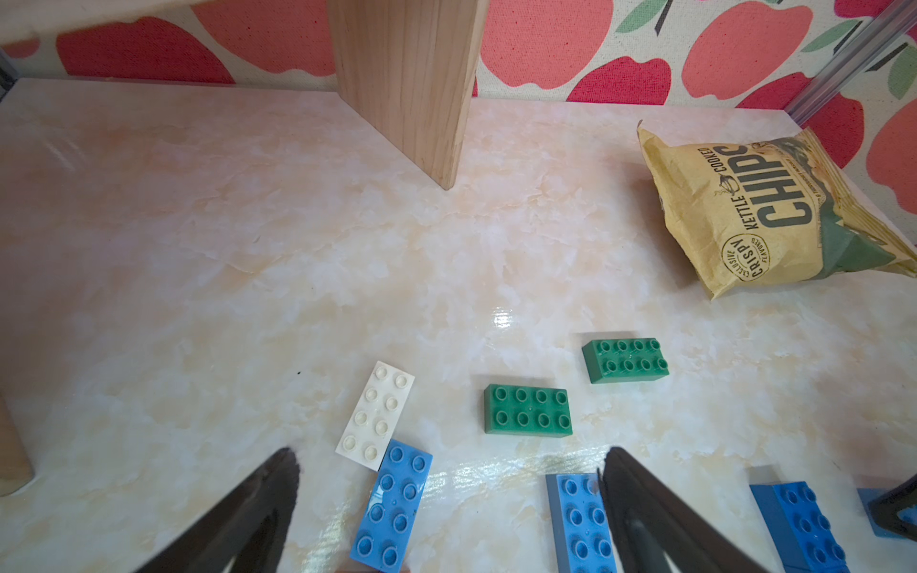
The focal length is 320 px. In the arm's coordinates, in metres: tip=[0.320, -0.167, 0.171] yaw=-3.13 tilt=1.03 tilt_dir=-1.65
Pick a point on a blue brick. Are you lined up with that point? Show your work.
Blue brick: at (391, 505)
Going straight down, the gripper lands at: (422, 479)
Offset right in the picture ≈ -0.018 m
Offset up in the picture ≈ -0.013 m
Picture right, in the arm's axes = (cos(yaw), sin(yaw)) = (cos(-3.13), sin(-3.13)) = (-1.000, -0.012)
Picture up, in the arm's axes = (-sin(yaw), cos(yaw)) = (0.012, -1.000)
Move = offset right × picture right + offset up × picture up = -0.018 × (-1.000, -0.012) + (-0.013) × (0.012, -1.000) = (0.018, 0.013) m
Target = tip + move = (0.320, -0.167) + (0.018, 0.013) = (0.338, -0.154) m
Distance to move = √(0.018² + 0.013²) = 0.022 m
Lined up (within 0.02 m)? 0.022 ≥ 0.02, so no
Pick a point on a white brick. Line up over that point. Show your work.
White brick: at (375, 415)
Going straight down, the gripper lands at: (422, 479)
Offset right in the picture ≈ -0.035 m
Offset up in the picture ≈ 0.037 m
Picture right, in the arm's axes = (cos(yaw), sin(yaw)) = (cos(-3.13), sin(-3.13)) = (-1.000, -0.012)
Picture up, in the arm's axes = (-sin(yaw), cos(yaw)) = (0.012, -1.000)
Move = offset right × picture right + offset up × picture up = -0.035 × (-1.000, -0.012) + 0.037 × (0.012, -1.000) = (0.035, -0.037) m
Target = tip + move = (0.320, -0.167) + (0.035, -0.037) = (0.355, -0.204) m
Distance to move = √(0.035² + (-0.037)²) = 0.051 m
Lined up before the move (within 0.02 m)? 0.051 ≥ 0.02, so no
